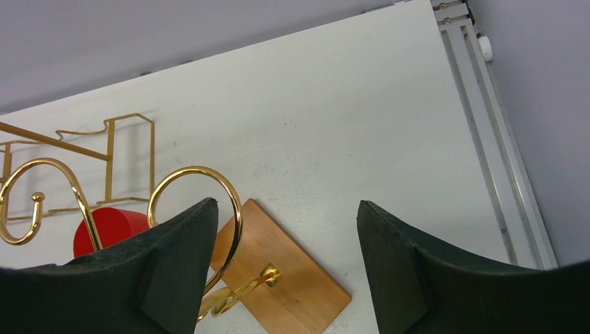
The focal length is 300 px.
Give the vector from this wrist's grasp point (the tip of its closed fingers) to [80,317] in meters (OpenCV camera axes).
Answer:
(-0.037, 0.010, -0.094)

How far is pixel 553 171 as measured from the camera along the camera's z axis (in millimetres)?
402

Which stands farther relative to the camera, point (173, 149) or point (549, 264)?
point (173, 149)

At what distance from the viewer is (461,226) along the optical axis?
1.394ft

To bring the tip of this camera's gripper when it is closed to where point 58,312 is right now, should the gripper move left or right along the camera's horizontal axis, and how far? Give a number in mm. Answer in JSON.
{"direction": "left", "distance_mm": 38}

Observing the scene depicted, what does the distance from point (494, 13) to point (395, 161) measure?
0.275 m

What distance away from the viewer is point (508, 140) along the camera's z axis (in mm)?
450

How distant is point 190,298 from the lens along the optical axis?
0.110m

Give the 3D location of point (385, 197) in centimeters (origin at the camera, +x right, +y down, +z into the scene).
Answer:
(13.9, 4.6, 45.5)

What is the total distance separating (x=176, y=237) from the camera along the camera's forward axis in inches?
3.78

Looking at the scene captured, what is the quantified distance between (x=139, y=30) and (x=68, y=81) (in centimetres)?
22.1

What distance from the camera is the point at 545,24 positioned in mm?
367

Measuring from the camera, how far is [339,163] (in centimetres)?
48.0

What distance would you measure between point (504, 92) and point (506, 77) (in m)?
0.024

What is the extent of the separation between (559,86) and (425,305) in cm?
43.3

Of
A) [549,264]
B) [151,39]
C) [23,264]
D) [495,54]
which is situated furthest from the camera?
[23,264]

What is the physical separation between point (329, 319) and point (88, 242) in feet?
1.074

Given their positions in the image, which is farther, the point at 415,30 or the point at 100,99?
the point at 100,99

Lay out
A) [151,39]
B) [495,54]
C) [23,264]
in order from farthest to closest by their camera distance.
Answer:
[23,264]
[151,39]
[495,54]

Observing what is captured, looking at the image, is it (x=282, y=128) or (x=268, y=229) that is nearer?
(x=268, y=229)

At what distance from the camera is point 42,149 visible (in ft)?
2.018

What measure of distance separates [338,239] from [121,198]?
0.396m

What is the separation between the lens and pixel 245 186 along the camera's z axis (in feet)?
1.663

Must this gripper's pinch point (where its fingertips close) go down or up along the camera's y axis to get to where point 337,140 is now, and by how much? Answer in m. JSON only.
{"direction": "up", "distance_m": 0.059}

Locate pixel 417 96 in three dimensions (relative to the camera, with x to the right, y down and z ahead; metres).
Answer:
(0.196, -0.111, 0.474)

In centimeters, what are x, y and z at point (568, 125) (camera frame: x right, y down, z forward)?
(33.6, -5.0, 36.4)

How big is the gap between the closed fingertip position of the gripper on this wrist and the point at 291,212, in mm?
337
